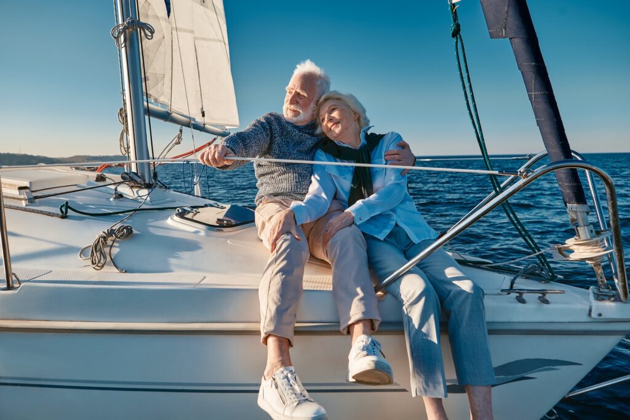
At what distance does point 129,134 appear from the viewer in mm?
3965

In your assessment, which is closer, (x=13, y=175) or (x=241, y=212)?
(x=241, y=212)

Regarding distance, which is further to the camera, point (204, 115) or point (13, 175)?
point (204, 115)

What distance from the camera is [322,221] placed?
233cm

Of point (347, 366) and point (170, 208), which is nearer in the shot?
point (347, 366)

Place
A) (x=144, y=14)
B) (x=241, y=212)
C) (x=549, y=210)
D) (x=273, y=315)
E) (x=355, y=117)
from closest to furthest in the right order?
1. (x=273, y=315)
2. (x=355, y=117)
3. (x=241, y=212)
4. (x=144, y=14)
5. (x=549, y=210)

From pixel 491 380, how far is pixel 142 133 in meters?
3.47

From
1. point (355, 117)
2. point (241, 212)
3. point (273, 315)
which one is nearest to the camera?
point (273, 315)

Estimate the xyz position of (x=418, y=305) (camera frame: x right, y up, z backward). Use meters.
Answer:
(0.44, -0.41, -1.84)

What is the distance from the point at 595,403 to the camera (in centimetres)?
315

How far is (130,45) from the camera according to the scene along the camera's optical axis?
387 cm

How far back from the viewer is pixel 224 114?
18.8 ft

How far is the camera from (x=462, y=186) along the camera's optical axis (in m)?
17.6

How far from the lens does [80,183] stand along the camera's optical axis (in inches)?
161

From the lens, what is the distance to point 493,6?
1918mm

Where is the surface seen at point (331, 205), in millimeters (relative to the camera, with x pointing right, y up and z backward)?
(91, 26, -2420)

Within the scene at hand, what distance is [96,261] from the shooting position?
2.35 metres

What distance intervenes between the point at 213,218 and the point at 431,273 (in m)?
1.59

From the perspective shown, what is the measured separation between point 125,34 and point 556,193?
44.2ft

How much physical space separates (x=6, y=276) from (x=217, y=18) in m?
4.30

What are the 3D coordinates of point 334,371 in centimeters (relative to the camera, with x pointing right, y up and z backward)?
(9, -76, -204)

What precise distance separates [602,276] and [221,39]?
5.02m

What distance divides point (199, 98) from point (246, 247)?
3391 millimetres
